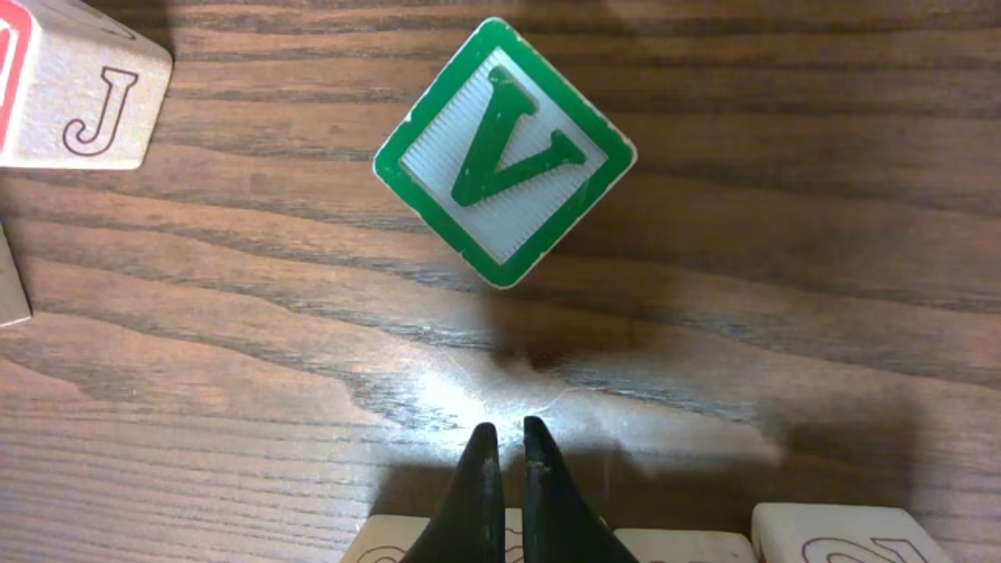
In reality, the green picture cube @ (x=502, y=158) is 3 cm wide.
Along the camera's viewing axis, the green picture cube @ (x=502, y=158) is 8 cm out.
